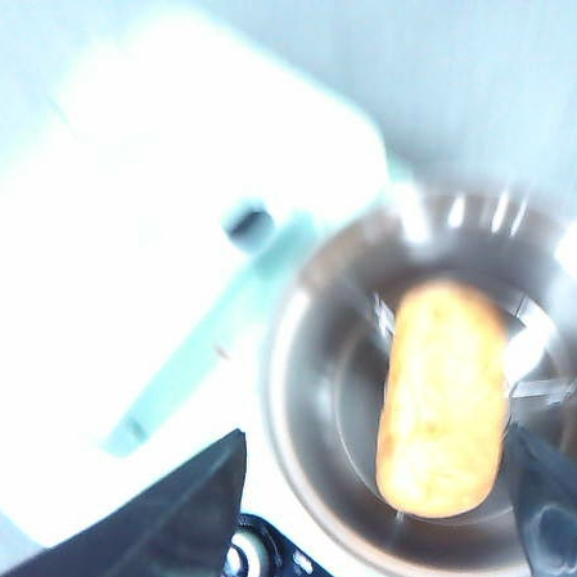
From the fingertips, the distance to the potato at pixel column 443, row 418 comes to 9 cm.
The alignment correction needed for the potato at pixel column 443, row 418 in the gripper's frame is 2 cm right and 4 cm down.
